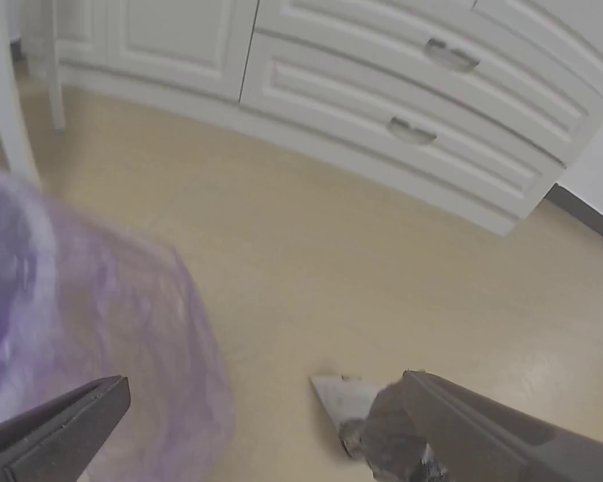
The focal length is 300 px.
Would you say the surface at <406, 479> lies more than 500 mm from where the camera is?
no

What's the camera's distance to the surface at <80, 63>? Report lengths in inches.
That's 24.7 in.

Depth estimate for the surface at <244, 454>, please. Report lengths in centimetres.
It's about 27.6 cm away.

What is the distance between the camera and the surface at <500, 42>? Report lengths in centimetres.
Around 46.3 cm.

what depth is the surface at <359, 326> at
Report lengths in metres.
It's about 0.439 m away.

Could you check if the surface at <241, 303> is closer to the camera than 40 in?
yes

